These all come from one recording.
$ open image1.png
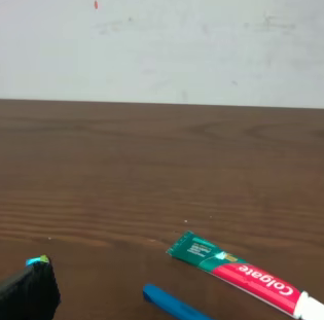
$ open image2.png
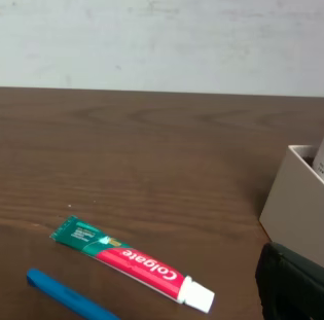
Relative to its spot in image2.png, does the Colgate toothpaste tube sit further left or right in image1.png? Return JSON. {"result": "right"}
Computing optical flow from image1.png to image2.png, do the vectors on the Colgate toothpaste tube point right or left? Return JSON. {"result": "left"}
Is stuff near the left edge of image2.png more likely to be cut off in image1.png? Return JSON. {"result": "no"}
